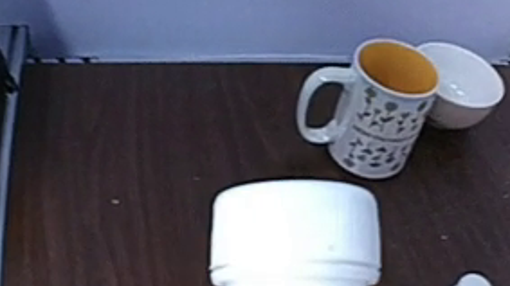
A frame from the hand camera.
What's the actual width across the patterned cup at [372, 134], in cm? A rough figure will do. 12 cm
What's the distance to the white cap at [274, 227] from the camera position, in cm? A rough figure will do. 8 cm
